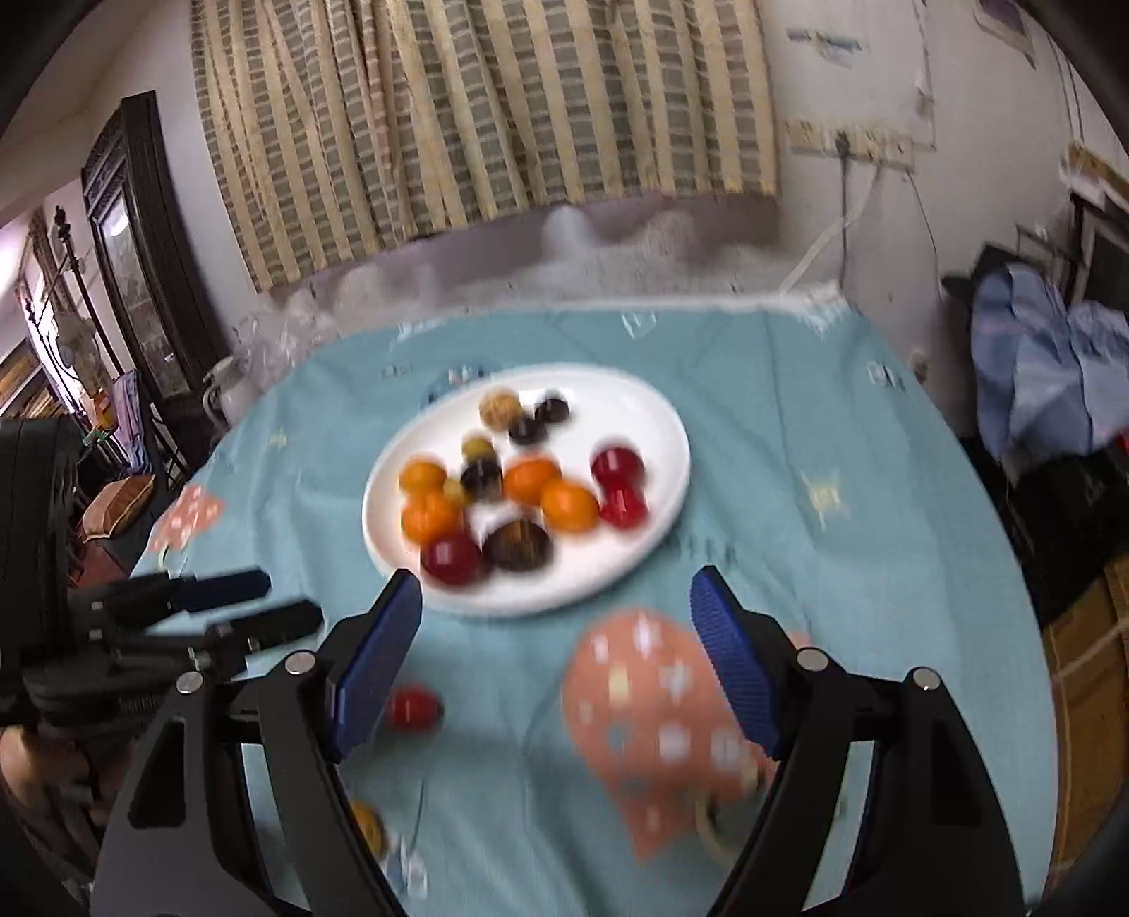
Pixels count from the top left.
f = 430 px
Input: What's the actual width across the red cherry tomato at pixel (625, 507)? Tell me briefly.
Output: 29 millimeters
